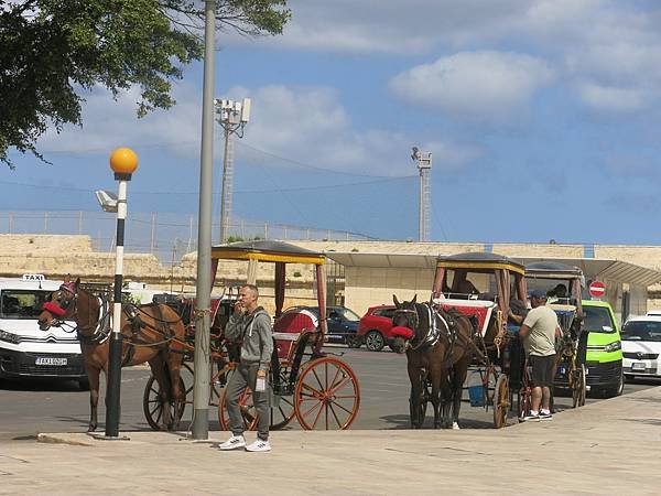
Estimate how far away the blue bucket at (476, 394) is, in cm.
1951.6
